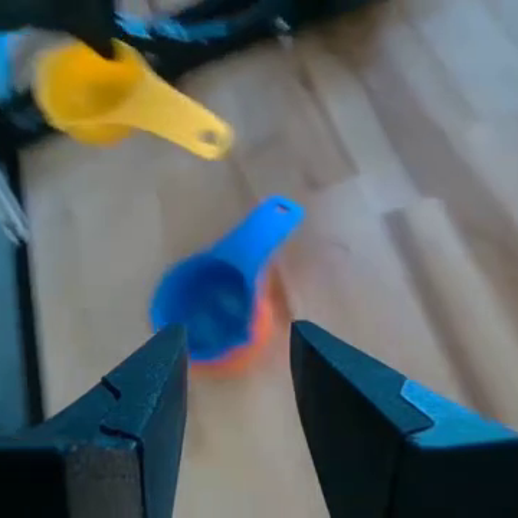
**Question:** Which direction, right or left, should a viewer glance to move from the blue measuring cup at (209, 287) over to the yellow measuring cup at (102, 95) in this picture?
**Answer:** left

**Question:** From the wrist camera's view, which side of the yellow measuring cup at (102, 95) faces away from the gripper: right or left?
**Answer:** left

